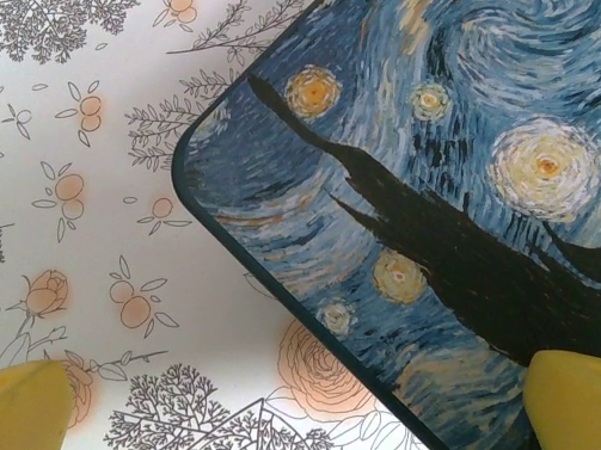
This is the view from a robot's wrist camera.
Not the pixel distance, the real one: how far is the starry-print box at (479, 161) from the point at (182, 1)?
a) 16 centimetres b) 7 centimetres
Answer: a
Work out how far the point at (255, 302) is from the point at (103, 149).
a) 9 centimetres b) 4 centimetres
Answer: a
Tell me whether the point at (323, 413) is closer to the camera than the starry-print box at (479, 161).
a) Yes b) No
Answer: b
How far does the camera sit from the point at (494, 439)?
a) 10 centimetres b) 6 centimetres
Answer: a
The point at (198, 378) and the point at (182, 1): which of them is farther from the lens?
a) the point at (182, 1) b) the point at (198, 378)
Answer: a
nearer the camera? the point at (103, 149) or the point at (388, 241)
a) the point at (388, 241) b) the point at (103, 149)
Answer: a
Depth estimate for the point at (255, 302), please.
a) 31 centimetres b) 18 centimetres
Answer: b
How far do you reckon the point at (494, 439) is from the point at (323, 413)?
a) 8 centimetres b) 12 centimetres
Answer: a
